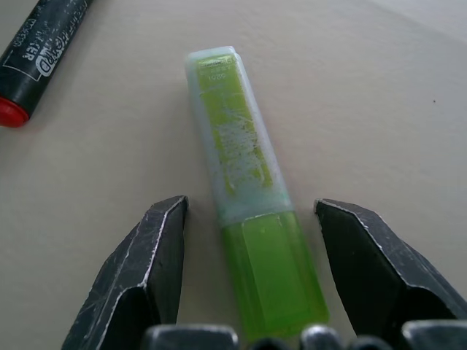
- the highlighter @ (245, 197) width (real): 2.4 centimeters
